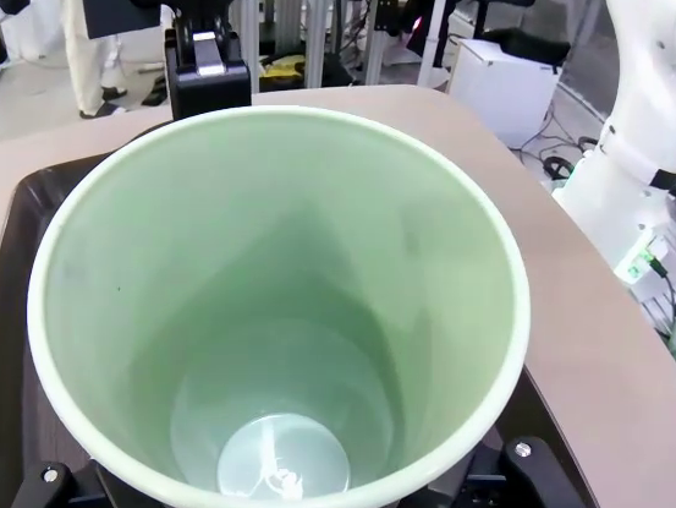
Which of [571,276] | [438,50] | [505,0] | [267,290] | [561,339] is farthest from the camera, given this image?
[438,50]

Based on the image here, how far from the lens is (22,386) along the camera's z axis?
19.9cm

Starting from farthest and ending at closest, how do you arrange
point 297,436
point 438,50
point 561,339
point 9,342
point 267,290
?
1. point 438,50
2. point 561,339
3. point 9,342
4. point 297,436
5. point 267,290

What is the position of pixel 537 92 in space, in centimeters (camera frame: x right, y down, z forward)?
(95.6, -76.6, 187.9)

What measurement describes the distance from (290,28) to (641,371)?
2.221 metres

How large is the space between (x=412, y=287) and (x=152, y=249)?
0.236 ft

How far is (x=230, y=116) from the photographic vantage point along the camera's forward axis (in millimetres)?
108

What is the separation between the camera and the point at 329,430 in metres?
0.171

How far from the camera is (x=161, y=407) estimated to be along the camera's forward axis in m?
0.126

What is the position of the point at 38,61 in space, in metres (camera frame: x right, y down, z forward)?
(-2.152, -1.405, 2.482)

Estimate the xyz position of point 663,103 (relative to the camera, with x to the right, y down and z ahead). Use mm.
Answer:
(350, -160, 365)

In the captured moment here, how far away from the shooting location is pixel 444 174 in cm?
10.0

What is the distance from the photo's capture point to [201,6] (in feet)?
0.518

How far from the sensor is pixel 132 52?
254.0cm

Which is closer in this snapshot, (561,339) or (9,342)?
(9,342)

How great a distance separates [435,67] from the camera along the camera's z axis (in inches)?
96.15

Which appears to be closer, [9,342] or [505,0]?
[9,342]

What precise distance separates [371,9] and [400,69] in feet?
3.256

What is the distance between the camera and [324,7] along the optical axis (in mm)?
1609

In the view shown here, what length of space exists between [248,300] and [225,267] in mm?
17

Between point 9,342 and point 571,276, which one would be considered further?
point 571,276

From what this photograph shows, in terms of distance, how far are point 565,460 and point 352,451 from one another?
0.115 meters

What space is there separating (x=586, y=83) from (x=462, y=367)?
11.118 feet
